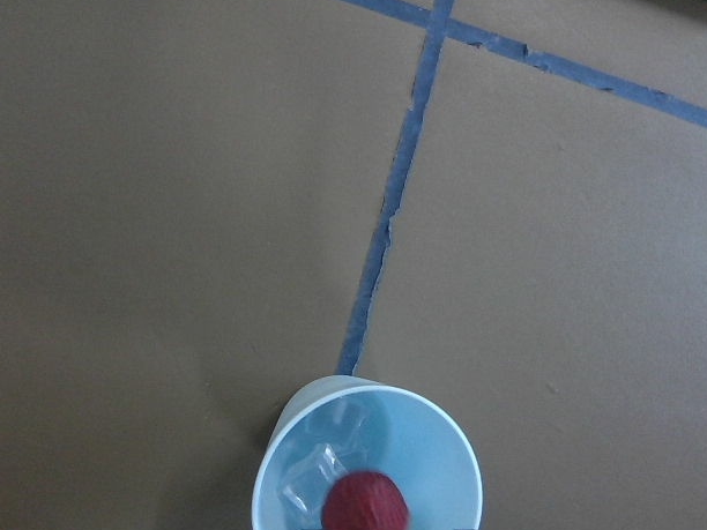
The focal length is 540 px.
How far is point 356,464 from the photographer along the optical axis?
9.93 inches

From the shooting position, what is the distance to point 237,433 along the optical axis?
250 millimetres

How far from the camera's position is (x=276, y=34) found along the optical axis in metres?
0.259

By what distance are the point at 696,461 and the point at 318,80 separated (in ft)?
0.928

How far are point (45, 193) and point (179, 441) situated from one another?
0.127 m

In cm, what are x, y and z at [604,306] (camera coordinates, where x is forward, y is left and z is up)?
(28.2, -13.2, -2.2)

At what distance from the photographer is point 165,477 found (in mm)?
244

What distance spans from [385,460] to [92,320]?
0.148 metres

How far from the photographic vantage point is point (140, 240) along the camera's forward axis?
24.6 centimetres

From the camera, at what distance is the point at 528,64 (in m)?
0.279

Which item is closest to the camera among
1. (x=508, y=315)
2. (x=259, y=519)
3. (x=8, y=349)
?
(x=259, y=519)

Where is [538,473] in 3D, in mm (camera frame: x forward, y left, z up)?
(273, -95, -107)

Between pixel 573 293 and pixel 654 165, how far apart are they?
0.084m

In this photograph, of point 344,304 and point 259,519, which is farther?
point 344,304

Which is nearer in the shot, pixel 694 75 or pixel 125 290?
pixel 125 290

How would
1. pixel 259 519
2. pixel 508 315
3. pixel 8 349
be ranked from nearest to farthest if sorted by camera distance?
pixel 259 519 → pixel 8 349 → pixel 508 315

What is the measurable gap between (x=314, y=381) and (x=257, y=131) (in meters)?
0.121

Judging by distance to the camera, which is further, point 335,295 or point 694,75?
point 694,75

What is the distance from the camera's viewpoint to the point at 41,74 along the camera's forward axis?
0.241 metres

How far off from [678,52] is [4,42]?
339mm

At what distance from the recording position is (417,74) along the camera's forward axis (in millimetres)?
270

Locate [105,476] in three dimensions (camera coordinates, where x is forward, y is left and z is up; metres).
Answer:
(0.239, 0.111, -0.095)

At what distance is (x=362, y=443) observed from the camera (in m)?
0.254
